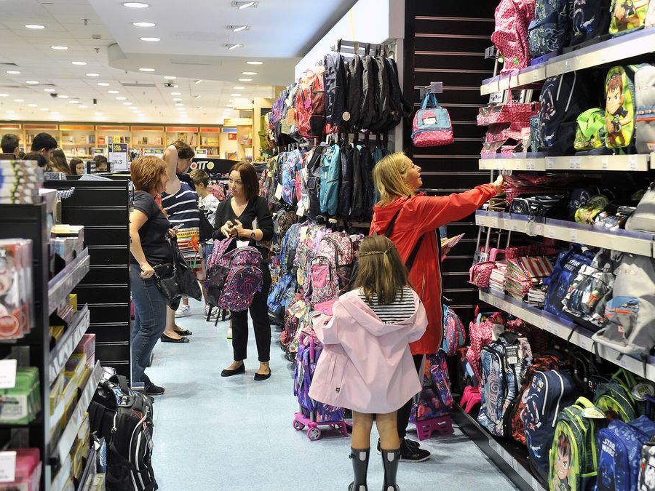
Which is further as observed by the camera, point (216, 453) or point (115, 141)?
point (115, 141)

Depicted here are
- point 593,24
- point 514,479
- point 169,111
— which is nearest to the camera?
point 593,24

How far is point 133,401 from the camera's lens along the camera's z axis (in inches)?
130

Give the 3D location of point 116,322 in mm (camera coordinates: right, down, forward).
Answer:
(-1267, 465, 4421)

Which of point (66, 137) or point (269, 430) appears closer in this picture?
point (269, 430)

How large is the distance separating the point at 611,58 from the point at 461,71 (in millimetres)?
2114

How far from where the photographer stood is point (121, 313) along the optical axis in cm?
440

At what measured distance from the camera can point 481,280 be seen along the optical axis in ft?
13.9

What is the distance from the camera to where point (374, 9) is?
5.11 metres

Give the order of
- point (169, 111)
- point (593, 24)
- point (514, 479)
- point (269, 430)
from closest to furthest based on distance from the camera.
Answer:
point (593, 24), point (514, 479), point (269, 430), point (169, 111)

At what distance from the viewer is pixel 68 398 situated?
2.30 metres

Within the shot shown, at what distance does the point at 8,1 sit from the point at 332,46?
503 centimetres

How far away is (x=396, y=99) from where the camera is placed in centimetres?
471

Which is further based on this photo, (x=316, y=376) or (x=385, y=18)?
(x=385, y=18)

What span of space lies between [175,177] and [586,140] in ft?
13.8

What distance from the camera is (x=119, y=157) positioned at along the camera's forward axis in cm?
859

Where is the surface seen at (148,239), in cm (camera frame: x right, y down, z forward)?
(-125, -4, 515)

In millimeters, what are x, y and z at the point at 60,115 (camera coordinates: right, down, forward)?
(-9409, -4604, 26040)

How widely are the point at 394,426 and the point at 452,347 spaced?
3.79 feet

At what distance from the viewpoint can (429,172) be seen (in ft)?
16.1

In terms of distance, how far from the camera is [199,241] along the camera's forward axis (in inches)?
289

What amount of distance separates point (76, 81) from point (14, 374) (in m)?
16.1

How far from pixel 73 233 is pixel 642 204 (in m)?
2.12
